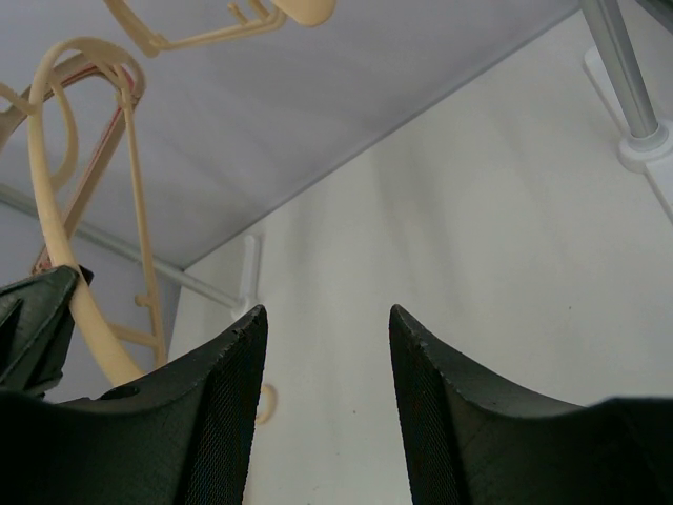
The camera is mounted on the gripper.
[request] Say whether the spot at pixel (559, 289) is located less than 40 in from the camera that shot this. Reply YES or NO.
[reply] YES
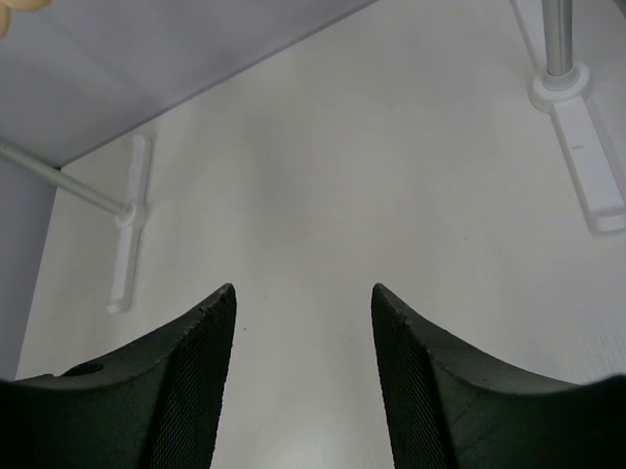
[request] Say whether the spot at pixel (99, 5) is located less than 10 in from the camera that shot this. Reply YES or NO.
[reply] NO
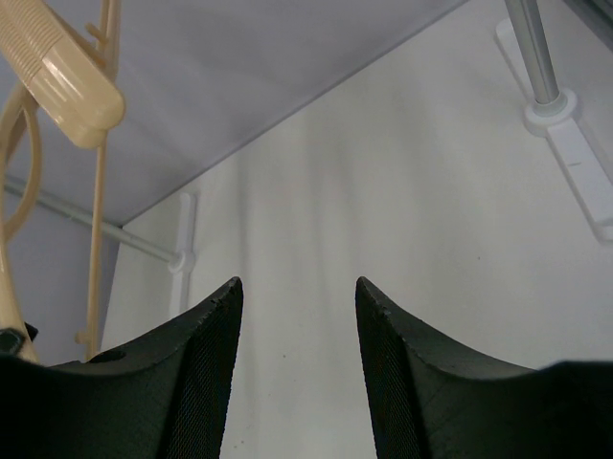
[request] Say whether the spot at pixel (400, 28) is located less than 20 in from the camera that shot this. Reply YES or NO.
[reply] NO
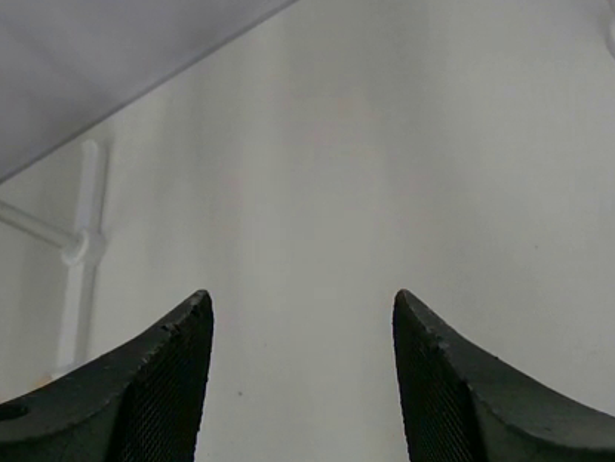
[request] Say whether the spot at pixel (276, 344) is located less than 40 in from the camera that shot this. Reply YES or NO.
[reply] YES
